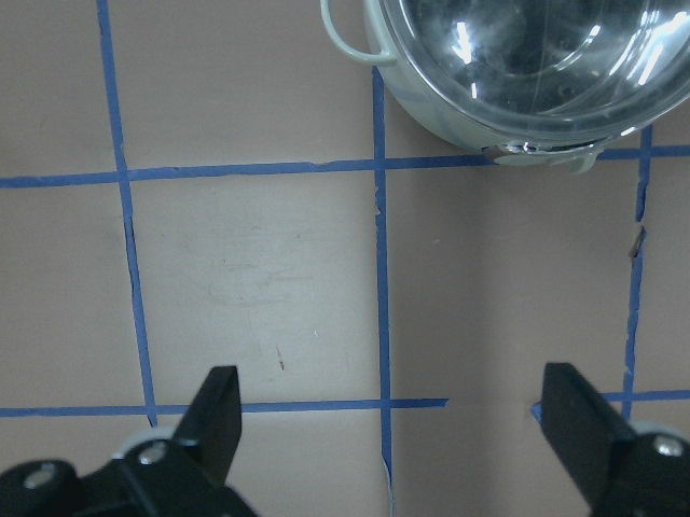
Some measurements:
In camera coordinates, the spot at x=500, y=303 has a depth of 477 millimeters.
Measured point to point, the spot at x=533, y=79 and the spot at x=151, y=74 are 324 millimeters apart.
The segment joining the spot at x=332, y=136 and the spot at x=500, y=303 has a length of 221 millimeters.
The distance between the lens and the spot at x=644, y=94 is 321 millimeters.
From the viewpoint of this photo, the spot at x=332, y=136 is 453 millimeters away.
